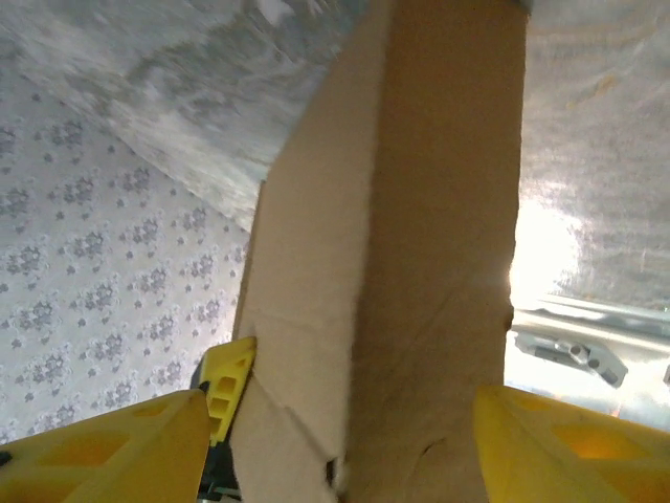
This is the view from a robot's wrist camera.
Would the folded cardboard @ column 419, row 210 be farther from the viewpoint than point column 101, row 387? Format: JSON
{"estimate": false}
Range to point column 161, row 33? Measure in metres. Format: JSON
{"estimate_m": 0.272}
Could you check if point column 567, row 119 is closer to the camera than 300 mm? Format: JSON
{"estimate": true}
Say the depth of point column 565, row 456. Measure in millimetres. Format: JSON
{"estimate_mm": 61}
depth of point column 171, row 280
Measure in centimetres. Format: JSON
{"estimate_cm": 72.4}
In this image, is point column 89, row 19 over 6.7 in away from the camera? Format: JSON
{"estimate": true}
